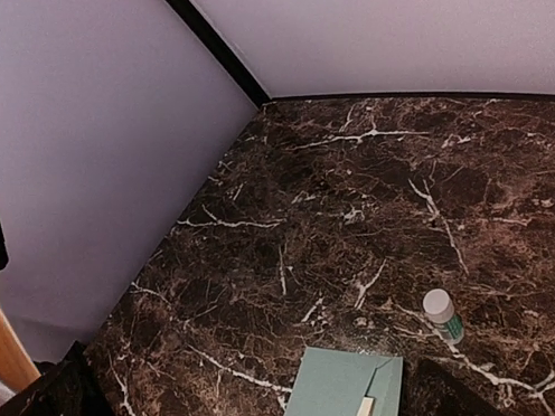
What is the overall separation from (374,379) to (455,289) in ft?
0.423

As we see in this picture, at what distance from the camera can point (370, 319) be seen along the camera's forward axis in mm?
418

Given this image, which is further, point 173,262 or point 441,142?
point 173,262

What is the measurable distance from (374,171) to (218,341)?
33.4cm

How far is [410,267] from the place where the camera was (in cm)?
43.0

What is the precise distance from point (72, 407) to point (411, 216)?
1.478 ft

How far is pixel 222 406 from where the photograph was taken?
0.448m

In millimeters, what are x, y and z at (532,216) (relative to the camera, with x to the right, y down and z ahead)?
(288, 12, 370)

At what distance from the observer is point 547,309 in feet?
1.003

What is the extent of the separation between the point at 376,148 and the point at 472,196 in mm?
189

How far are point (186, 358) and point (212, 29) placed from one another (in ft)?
2.242

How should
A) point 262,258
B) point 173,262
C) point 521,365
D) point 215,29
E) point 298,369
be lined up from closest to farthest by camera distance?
point 521,365 → point 298,369 → point 262,258 → point 173,262 → point 215,29

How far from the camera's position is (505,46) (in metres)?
0.446

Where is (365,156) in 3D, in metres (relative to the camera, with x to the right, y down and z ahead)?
(0.138, -0.080, 0.586)

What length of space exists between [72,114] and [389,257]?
2.013 ft

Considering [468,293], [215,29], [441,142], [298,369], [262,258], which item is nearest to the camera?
[468,293]

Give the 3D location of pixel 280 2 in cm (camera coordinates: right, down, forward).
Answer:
(1.1, -37.0, 62.6)

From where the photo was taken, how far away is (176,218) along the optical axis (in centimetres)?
83.5

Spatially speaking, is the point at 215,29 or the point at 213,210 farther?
the point at 215,29

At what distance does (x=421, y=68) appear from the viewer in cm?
57.8

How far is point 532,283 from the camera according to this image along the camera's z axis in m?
0.331

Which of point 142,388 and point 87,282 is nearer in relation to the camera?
point 142,388

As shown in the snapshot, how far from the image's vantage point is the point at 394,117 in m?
0.600
